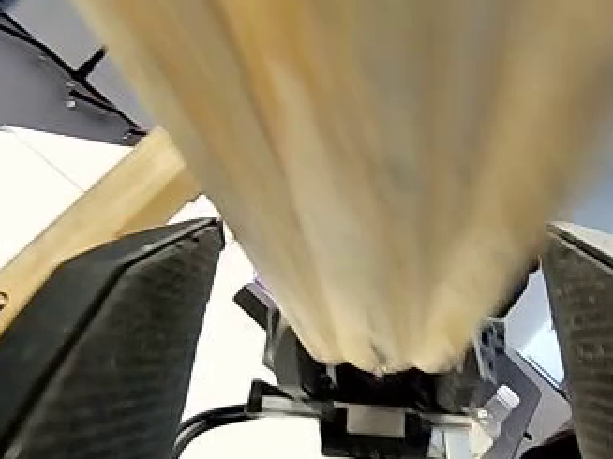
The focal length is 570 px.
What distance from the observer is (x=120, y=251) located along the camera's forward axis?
8.3cm

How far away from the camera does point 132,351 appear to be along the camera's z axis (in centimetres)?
7.6

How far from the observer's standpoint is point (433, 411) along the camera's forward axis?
23.2cm

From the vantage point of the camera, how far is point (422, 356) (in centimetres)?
12.4

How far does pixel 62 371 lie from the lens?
0.206 feet

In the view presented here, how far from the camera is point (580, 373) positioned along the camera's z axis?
0.08 meters

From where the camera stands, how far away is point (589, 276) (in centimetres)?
7.4
